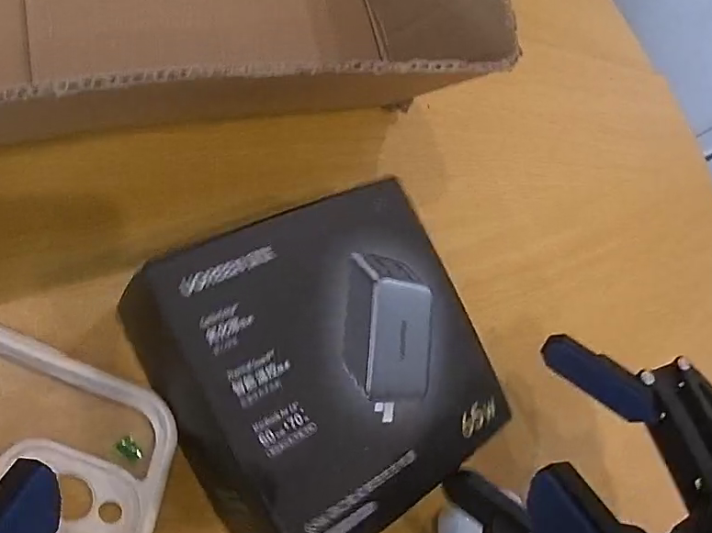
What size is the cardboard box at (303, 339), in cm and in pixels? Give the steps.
Real size ≈ 10.4 cm
Opposite edges: (248, 225), (392, 522)
Size in pixels = √((392 - 248)² + (522 - 225)²) = 330 px
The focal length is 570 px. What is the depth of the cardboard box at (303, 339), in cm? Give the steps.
Distance = focal length × real size / size in pixels = 570 × 10.4 / 330 = 18.0 cm
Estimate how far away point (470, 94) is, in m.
0.308
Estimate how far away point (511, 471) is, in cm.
24.0
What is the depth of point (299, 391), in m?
0.163
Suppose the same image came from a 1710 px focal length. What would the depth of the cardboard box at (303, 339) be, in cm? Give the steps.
Distance = focal length × real size / size in pixels = 1710 × 10.4 / 330 = 53.9 cm
